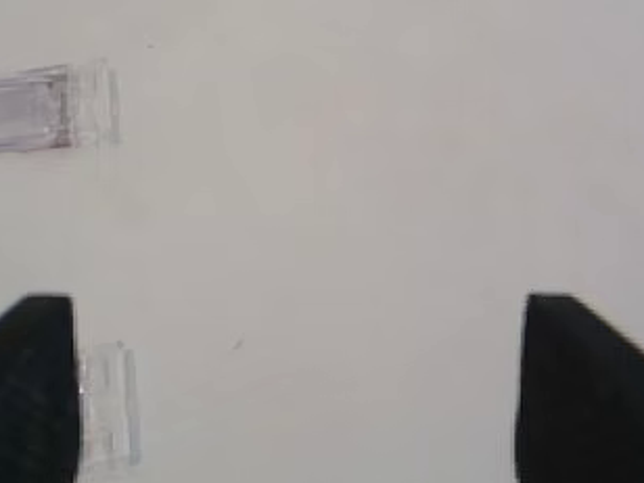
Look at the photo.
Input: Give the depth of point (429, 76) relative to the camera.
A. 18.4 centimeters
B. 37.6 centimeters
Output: B.
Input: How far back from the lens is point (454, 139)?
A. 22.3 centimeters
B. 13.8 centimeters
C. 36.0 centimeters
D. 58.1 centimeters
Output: C.
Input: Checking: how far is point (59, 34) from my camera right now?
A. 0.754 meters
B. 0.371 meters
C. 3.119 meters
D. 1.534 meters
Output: B.
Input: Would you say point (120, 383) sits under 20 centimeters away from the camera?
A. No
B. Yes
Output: A.
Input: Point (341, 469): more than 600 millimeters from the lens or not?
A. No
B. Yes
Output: A.
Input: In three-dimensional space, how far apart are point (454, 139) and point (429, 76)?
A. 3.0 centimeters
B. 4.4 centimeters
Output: A.
